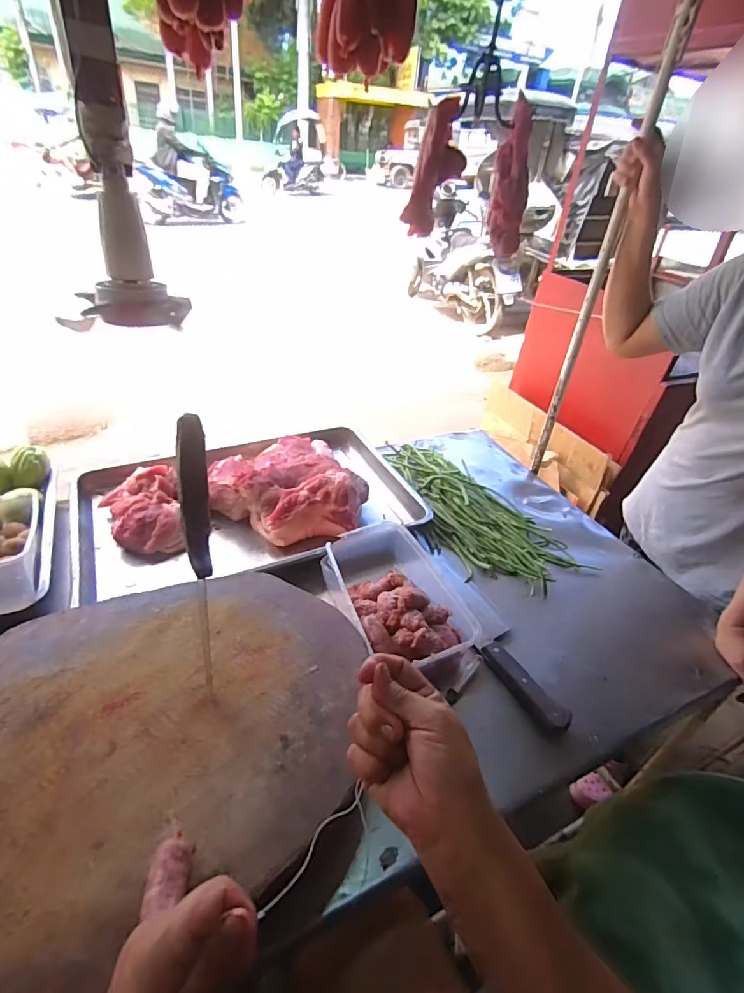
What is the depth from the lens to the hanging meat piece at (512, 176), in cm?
65.7
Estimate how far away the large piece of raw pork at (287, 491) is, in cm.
89.6
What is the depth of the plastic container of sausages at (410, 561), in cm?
68.9
